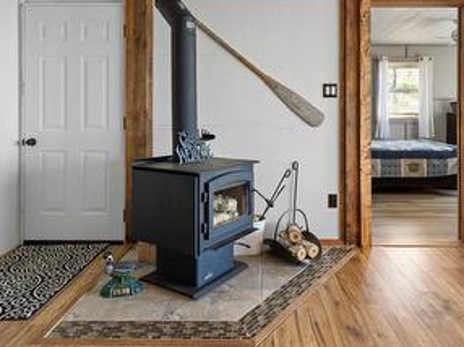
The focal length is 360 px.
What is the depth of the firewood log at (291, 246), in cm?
273.3
